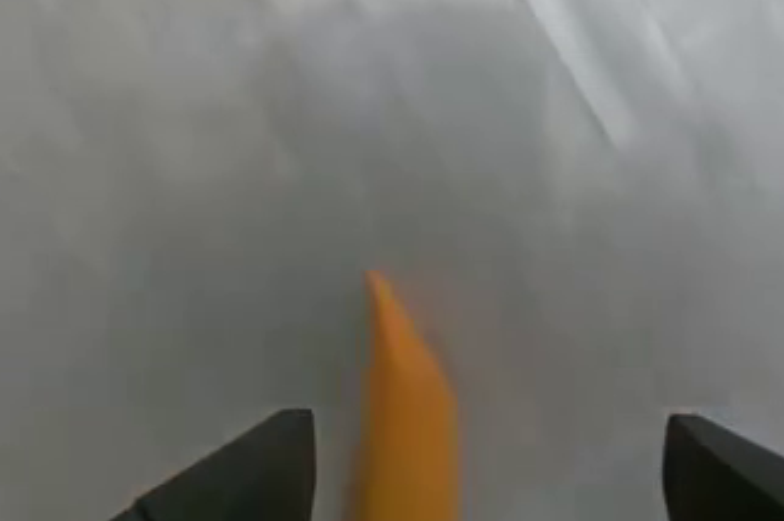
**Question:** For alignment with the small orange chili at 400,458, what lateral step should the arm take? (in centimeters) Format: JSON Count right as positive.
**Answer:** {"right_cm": -1.4}

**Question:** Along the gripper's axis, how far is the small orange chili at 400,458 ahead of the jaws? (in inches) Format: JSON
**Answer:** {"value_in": 0.3}

